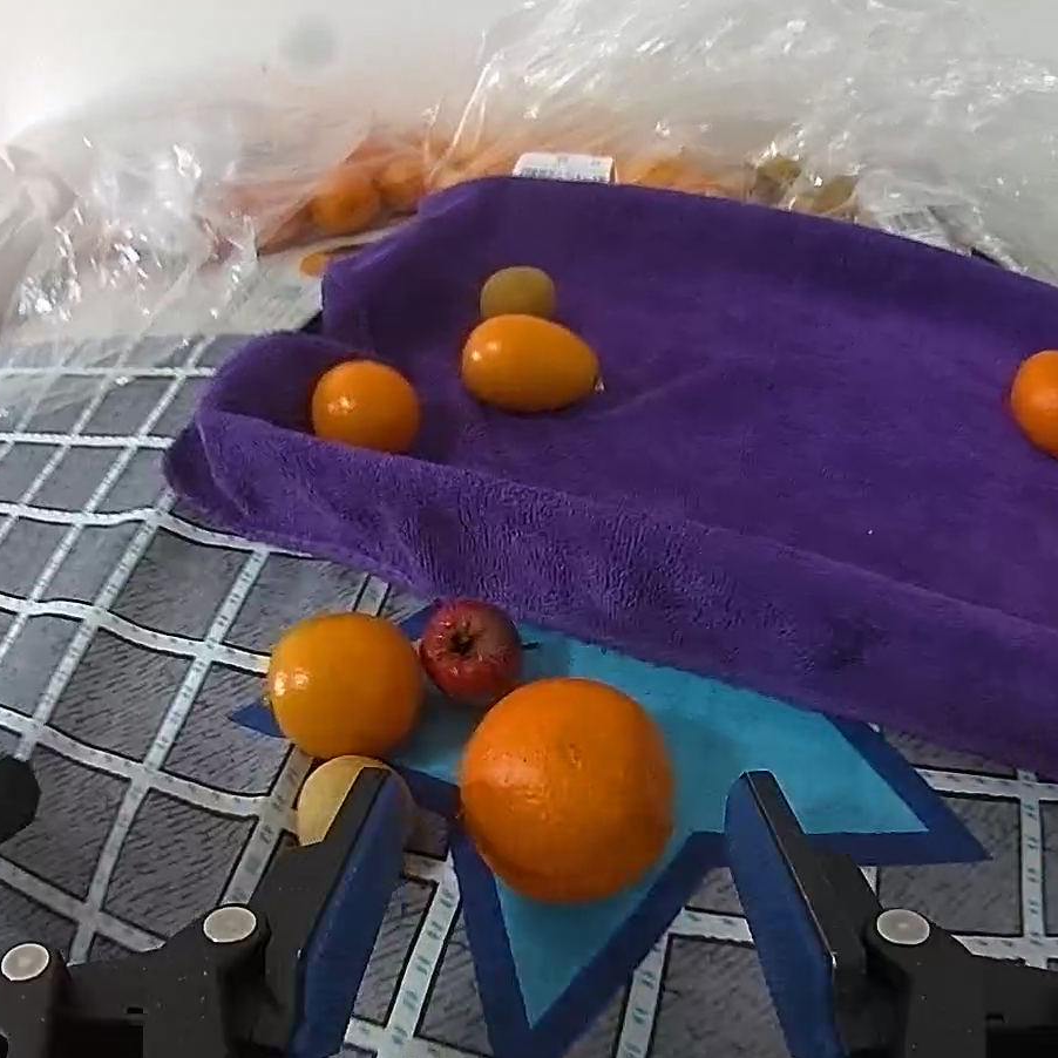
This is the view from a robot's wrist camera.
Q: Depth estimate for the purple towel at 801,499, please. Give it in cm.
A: 19.6 centimetres
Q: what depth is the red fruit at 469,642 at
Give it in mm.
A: 154 millimetres
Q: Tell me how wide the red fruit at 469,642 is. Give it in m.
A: 0.023 metres
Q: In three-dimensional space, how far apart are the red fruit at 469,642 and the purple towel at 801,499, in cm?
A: 10.4 centimetres
